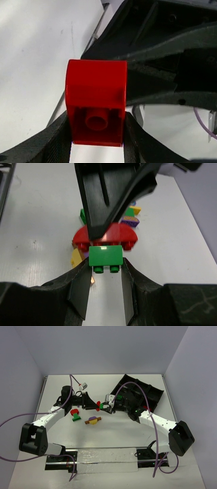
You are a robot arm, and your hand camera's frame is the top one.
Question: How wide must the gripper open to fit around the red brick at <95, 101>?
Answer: 3.2 cm.

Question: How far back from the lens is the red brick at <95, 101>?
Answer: 12.2 cm.

